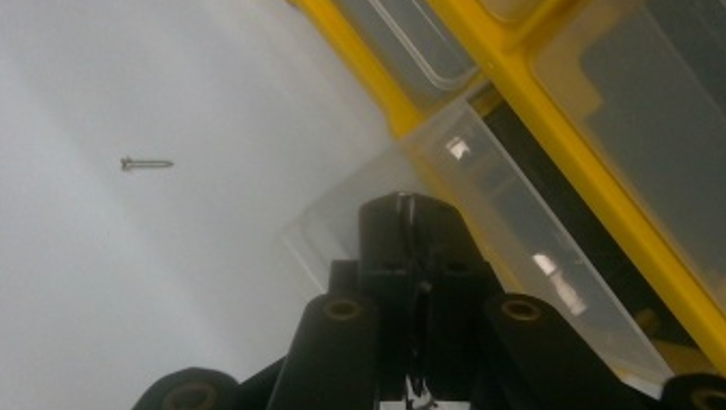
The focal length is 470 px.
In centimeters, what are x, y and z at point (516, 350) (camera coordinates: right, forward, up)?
(2.1, 6.3, -2.0)

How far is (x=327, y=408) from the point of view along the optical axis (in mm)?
54

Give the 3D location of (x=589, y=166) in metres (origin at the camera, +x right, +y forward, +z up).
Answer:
(0.066, 0.136, 0.011)

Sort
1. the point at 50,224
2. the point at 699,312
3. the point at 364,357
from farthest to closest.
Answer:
the point at 50,224, the point at 699,312, the point at 364,357

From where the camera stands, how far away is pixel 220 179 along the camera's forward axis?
0.804 ft

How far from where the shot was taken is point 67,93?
242 mm

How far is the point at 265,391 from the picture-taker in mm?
66

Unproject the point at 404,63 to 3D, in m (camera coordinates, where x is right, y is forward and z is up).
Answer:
(0.018, 0.208, 0.063)

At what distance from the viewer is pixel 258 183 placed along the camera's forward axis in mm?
247

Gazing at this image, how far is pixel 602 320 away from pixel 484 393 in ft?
0.335

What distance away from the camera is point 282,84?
0.254 meters

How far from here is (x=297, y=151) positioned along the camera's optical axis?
0.251m

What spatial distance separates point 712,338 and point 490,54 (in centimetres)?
10.5

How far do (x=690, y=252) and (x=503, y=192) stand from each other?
0.179ft

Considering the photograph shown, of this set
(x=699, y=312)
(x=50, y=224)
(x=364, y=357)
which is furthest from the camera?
(x=50, y=224)

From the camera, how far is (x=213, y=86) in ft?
0.821

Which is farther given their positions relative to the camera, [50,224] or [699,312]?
[50,224]

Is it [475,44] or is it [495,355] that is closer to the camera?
[495,355]

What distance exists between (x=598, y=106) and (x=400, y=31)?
70 mm

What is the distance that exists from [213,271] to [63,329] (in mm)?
78

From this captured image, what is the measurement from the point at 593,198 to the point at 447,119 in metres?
0.051

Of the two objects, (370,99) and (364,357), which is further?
(370,99)

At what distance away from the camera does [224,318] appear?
238mm
